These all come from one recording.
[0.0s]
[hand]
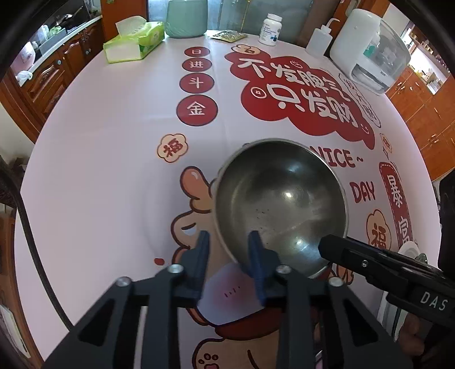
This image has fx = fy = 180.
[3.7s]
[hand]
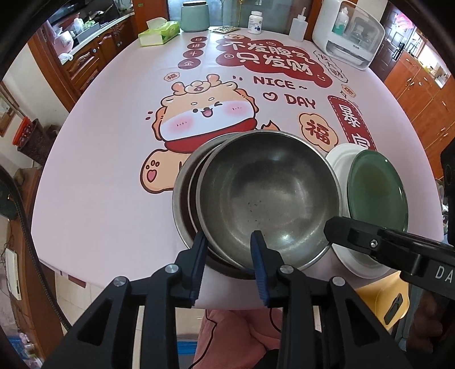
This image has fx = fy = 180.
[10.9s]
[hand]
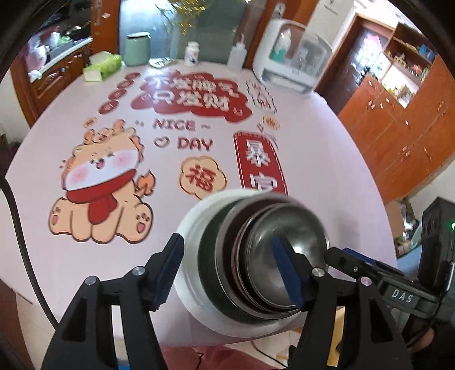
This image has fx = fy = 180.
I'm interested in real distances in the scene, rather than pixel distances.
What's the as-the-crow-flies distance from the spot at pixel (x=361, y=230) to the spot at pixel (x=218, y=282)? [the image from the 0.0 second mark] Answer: 20.1 centimeters
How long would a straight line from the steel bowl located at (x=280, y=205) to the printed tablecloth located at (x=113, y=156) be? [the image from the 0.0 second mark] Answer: 19.1 centimeters
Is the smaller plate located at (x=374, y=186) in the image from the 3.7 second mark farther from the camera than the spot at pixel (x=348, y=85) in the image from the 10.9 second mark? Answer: No
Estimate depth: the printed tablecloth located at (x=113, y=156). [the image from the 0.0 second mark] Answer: 17.3 centimeters
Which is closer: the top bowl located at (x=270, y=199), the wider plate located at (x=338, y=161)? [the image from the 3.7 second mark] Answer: The top bowl
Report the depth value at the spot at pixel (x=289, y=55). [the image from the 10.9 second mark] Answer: 47.1 centimeters
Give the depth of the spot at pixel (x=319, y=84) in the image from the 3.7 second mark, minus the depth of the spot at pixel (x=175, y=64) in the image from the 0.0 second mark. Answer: 8.2 centimeters
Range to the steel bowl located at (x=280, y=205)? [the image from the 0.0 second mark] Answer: 15.4 centimeters
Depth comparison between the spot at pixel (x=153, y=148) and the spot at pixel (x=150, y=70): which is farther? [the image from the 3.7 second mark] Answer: The spot at pixel (x=150, y=70)
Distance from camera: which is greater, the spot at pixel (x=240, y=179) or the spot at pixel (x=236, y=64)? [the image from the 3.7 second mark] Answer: The spot at pixel (x=236, y=64)
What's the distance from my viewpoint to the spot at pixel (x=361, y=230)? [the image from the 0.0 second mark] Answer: 18.5 centimeters
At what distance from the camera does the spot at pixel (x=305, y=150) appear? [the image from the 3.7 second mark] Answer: 13.6 centimeters
